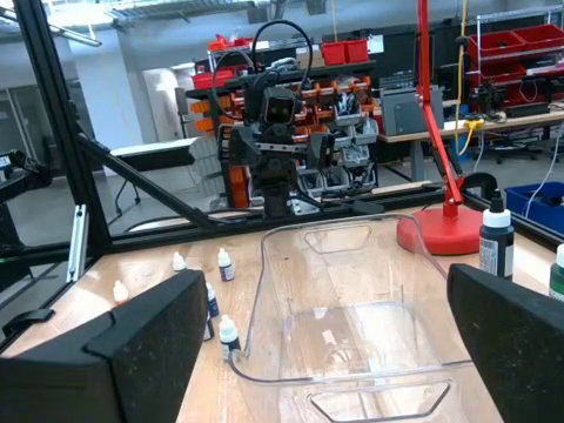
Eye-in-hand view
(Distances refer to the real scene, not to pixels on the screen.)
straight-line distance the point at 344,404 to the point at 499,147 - 3.943 m
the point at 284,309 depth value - 0.470 m
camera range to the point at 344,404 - 0.310 m
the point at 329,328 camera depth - 0.417 m
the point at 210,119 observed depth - 2.581 m
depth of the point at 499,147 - 3.587 m
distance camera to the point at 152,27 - 4.193 m
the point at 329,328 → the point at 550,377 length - 0.363 m
